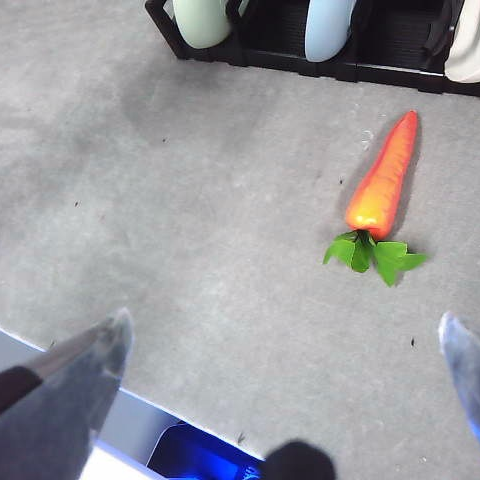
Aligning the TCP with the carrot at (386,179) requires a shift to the right.
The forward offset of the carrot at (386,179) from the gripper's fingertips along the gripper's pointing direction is 27 cm.
